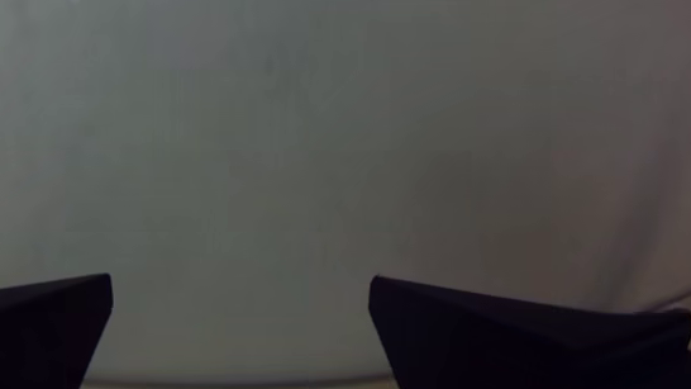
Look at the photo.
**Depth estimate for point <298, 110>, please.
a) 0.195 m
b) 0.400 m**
b

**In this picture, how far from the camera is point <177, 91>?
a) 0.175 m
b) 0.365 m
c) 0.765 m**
b

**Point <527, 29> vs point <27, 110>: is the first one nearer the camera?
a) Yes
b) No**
b

